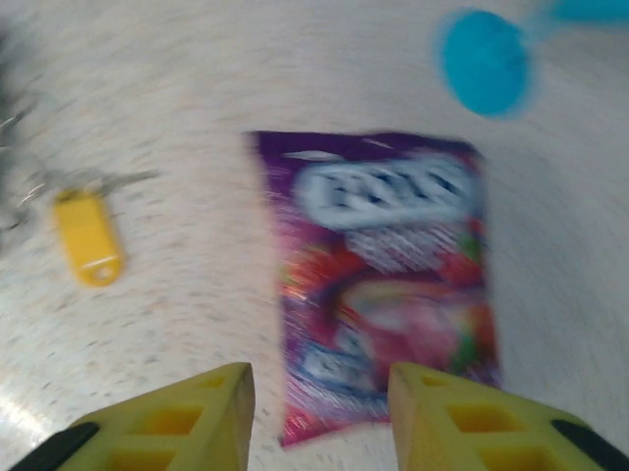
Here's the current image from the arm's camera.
Q1. So how far away from us is pixel 318,230 in this picture, in cm? No need to be exact.
A1. 19

Q2. Say which is more distant from the camera: pixel 416,361 or pixel 438,53.
A2. pixel 438,53

Q3. Is it more than 38 cm from the camera to pixel 136,57? (Y/N)
A3. N

Q4. How much distance separates the camera from pixel 28,133, in cm? No need to be exact.
A4. 18

Q5. In this photo, does pixel 492,362 lie less than 10 cm from the point the shot was taken from? (Y/N)
A5. N

Q6. i need the depth for pixel 485,346
(in cm) No need to be exact.
A6. 20

